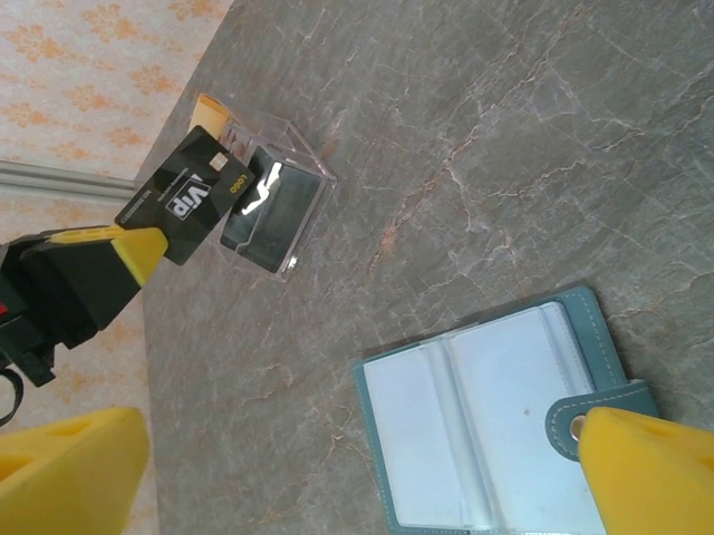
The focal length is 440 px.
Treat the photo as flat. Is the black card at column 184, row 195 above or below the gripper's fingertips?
The black card at column 184, row 195 appears above the gripper's fingertips in the photo.
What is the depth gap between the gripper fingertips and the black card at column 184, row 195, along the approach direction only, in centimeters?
Approximately 21.9 cm.
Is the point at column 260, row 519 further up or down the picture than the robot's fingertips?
In the picture, the point at column 260, row 519 appears further down.
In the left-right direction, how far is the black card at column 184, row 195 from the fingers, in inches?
Estimate: 4.8 in to the left.
